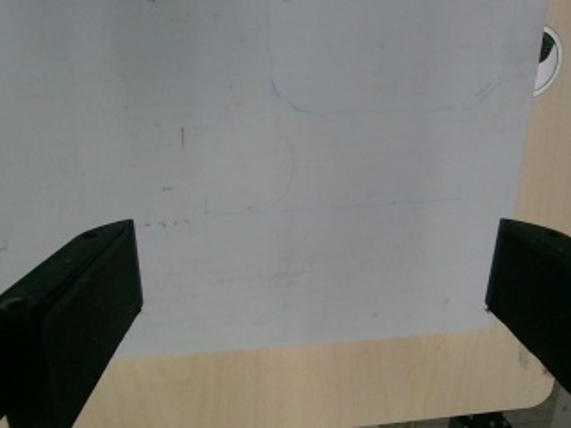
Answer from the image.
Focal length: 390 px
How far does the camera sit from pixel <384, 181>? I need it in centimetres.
I'd estimate 30.5 cm.

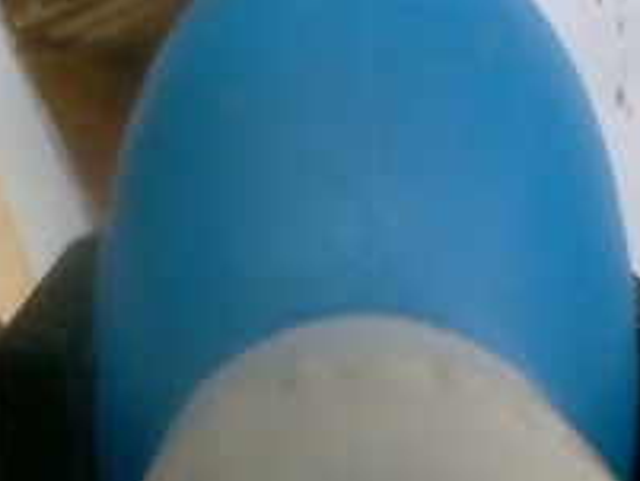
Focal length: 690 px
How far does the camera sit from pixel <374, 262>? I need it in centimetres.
I'd estimate 7.1 cm.

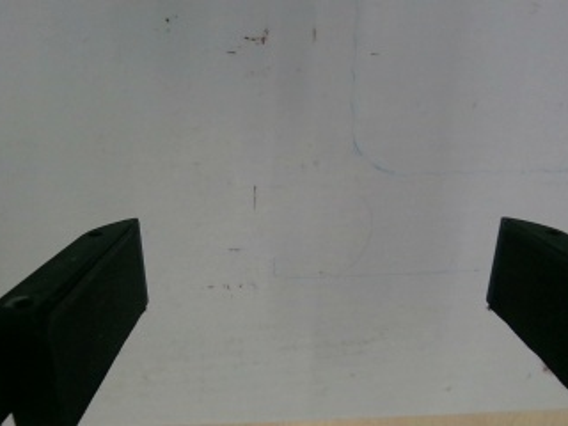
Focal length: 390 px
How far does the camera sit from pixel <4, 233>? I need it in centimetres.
I'd estimate 24.9 cm.

